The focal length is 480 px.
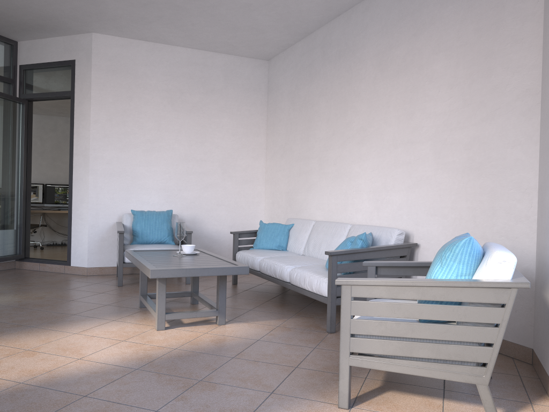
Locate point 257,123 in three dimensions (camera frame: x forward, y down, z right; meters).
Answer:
(6.57, -1.14, -0.23)

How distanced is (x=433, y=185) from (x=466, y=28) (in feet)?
3.79

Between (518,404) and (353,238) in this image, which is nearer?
(518,404)

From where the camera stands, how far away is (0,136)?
5.64 metres

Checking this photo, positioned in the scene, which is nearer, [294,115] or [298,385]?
[298,385]

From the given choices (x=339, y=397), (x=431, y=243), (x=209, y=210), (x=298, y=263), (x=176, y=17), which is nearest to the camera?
(x=339, y=397)

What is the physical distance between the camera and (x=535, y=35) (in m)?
2.91

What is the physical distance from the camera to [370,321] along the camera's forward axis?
84.9 inches

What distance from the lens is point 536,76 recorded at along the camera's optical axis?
2893 millimetres

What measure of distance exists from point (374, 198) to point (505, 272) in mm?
2357

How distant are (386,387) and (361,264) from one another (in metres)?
1.20

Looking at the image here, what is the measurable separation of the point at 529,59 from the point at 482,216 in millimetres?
1038

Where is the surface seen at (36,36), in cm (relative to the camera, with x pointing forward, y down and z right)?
(586, -209, -293)

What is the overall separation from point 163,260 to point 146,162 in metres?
2.56

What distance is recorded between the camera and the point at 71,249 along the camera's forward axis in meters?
5.78

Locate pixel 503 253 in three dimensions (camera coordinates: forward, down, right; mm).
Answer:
(2038, 203, 980)

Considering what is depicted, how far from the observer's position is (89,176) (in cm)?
568

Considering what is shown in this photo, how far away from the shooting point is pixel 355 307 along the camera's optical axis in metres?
2.18

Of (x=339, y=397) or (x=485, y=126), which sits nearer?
(x=339, y=397)

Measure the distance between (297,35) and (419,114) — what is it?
2.34 m

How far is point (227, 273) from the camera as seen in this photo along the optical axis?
3.39 meters

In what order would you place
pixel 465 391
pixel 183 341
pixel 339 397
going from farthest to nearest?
pixel 183 341
pixel 465 391
pixel 339 397

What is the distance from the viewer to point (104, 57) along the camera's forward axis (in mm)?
5726
